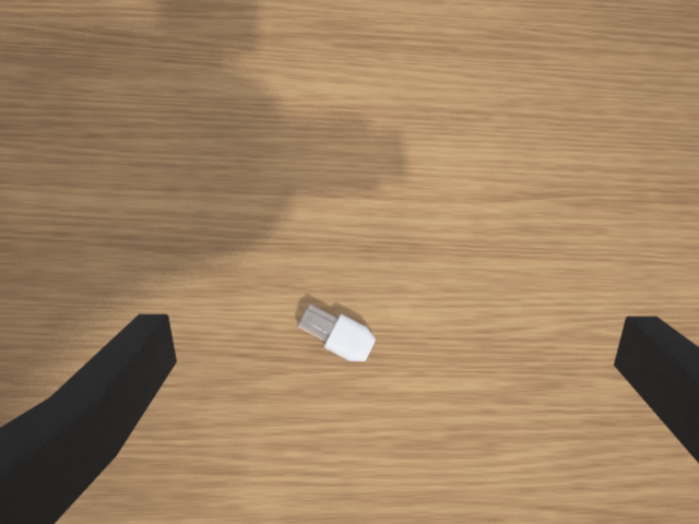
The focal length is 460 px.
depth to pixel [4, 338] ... 20.7 centimetres
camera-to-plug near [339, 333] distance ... 20.5 centimetres
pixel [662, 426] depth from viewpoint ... 21.8 centimetres
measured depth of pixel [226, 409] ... 20.6 centimetres
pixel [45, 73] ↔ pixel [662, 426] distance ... 35.7 centimetres
